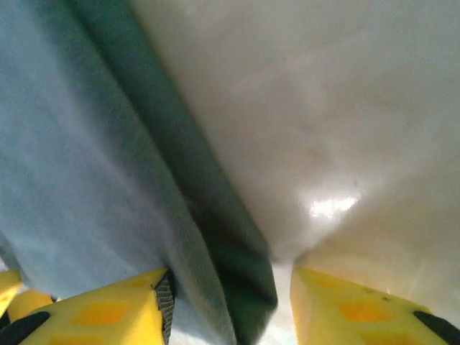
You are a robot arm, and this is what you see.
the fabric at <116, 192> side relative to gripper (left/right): Left
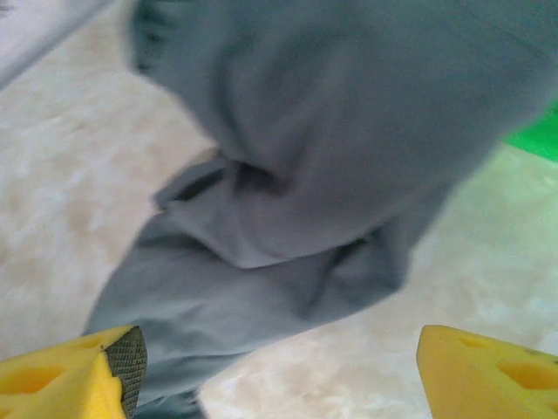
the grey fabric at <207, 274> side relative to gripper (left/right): Left
